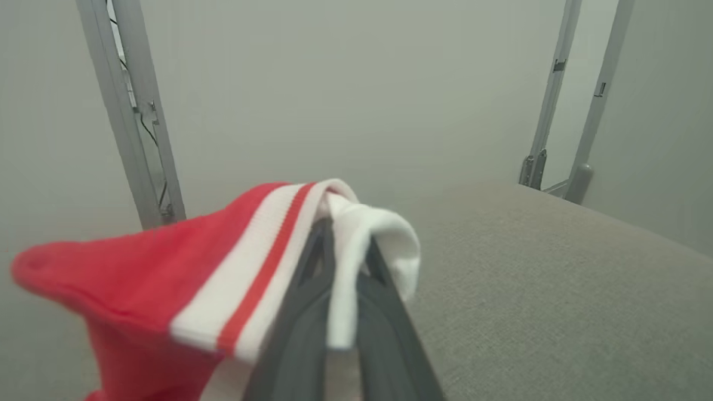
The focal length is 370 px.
Input: Say the depth of the surface at [625, 175]. (Unit: cm) Leave out the unit.
Output: 91.5
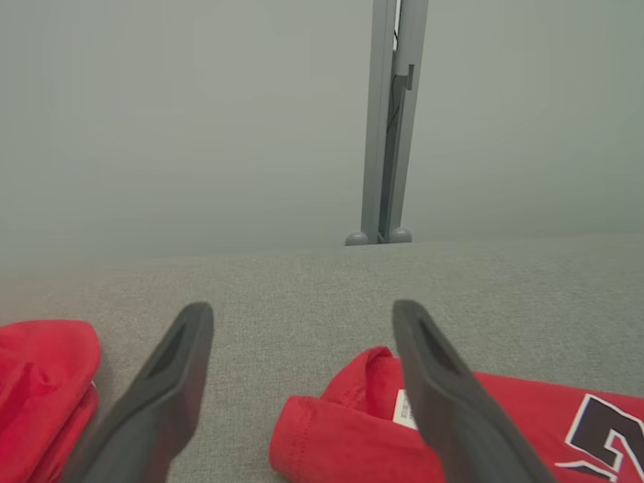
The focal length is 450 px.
Input: Say the depth of the surface at [432, 201]. (Unit: cm) Leave out the unit.
Output: 77.3
